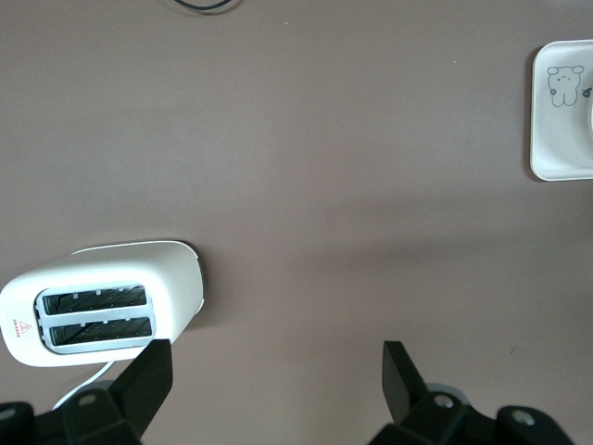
The spot at (387, 151) farther than the spot at (146, 304) by in centimeters?

13.7

camera to the spot at (237, 70) distance pls
Use centimeters.

56.8

Note to self: check how much farther the spot at (445, 80) is from the camera than the spot at (67, 318). Use centimeters.

12.2

Is the spot at (553, 125) less than 28 centimeters from the camera? (Y/N)

N

Say how far the spot at (146, 304) is from the spot at (237, 70). Use centimeters.

37.6

What's the z-distance of the spot at (215, 418) from the camera in centimeters?

64.4

Estimate the distance that separates the spot at (67, 318) and the spot at (553, 125). Use centimeters.

78.8

